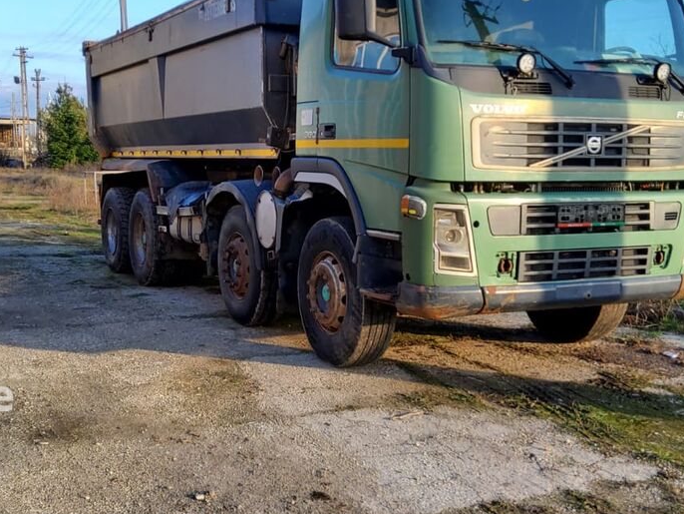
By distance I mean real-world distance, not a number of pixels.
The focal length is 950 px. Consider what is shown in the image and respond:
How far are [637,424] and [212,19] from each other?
18.6 ft

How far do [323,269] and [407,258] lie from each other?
1.23 m

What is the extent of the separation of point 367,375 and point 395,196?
1504 millimetres

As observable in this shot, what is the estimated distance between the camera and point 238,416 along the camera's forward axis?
6032mm

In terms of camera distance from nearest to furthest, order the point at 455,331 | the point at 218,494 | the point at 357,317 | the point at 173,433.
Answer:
1. the point at 218,494
2. the point at 173,433
3. the point at 357,317
4. the point at 455,331

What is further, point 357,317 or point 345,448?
point 357,317

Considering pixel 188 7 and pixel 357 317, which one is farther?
pixel 188 7

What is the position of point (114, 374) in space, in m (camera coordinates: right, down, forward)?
(-1.69, 0.87, 7.07)

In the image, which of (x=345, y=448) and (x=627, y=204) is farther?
(x=627, y=204)

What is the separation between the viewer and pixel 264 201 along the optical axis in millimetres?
8171

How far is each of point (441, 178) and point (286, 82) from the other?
269 cm

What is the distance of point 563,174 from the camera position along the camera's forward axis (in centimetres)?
627

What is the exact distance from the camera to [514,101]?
606cm

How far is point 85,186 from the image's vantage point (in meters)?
28.0

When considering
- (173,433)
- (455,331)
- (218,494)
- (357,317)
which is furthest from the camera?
(455,331)

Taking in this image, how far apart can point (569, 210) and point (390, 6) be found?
1.79 meters

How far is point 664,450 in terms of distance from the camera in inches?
210

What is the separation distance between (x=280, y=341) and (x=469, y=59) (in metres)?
3.22

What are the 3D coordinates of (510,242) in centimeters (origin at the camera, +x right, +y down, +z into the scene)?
(109, -10, 617)

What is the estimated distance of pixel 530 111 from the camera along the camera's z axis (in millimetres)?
6100

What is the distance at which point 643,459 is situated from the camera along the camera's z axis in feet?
17.0

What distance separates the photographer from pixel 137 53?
11759 mm

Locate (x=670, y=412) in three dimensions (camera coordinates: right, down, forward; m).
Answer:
(2.10, 0.99, 6.10)
